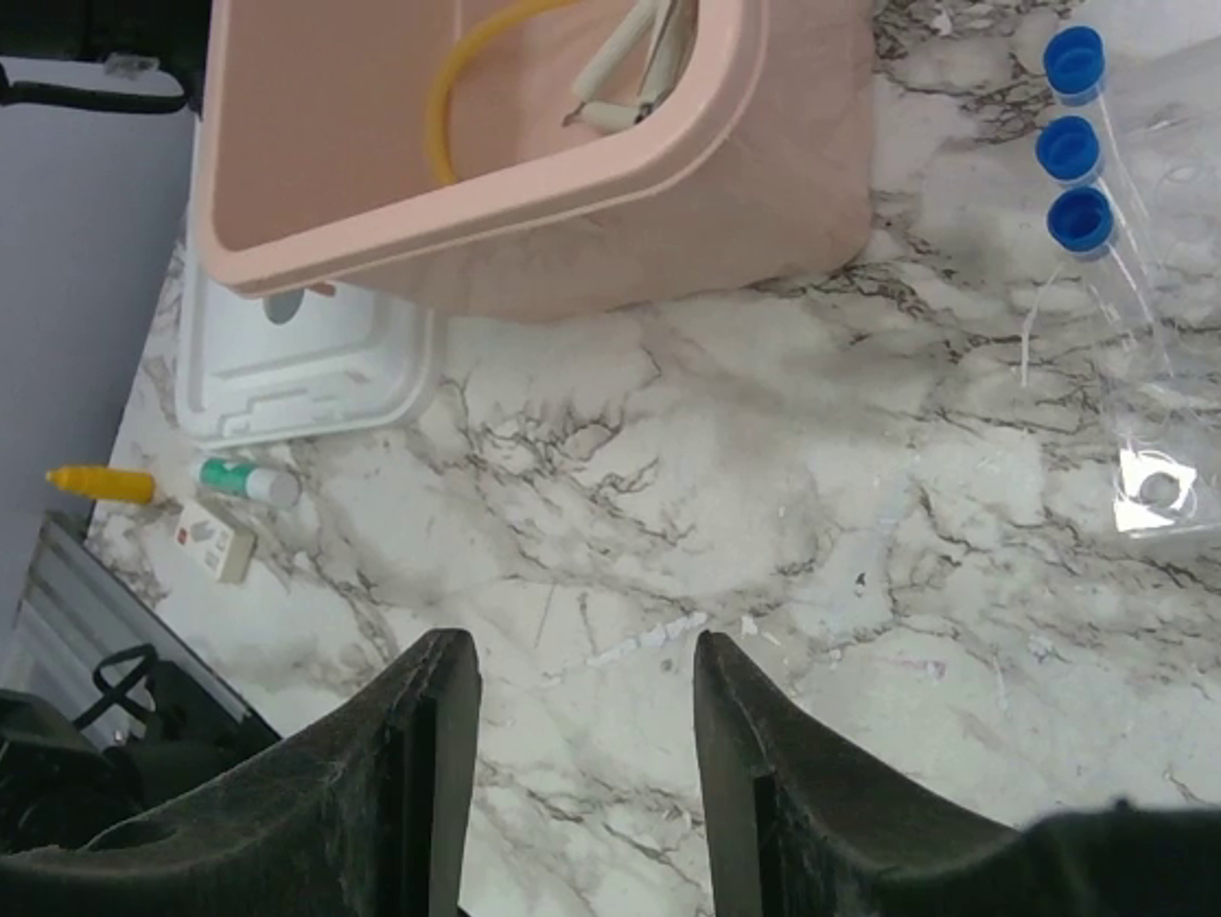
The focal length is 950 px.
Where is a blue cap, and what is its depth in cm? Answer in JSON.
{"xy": [1064, 143], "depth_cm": 22.2}
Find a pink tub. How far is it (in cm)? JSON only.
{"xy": [311, 143], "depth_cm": 35.5}
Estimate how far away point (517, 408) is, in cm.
42.7
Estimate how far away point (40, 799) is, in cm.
41.2
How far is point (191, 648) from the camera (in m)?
0.56
